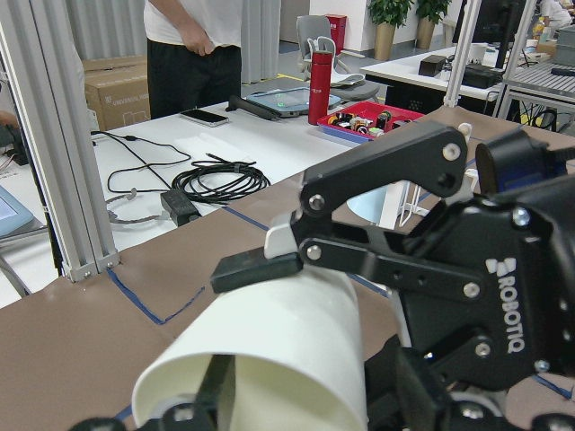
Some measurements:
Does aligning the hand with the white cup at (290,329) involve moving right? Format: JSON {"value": false}
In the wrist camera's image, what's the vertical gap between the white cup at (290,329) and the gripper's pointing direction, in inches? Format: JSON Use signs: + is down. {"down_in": -1}
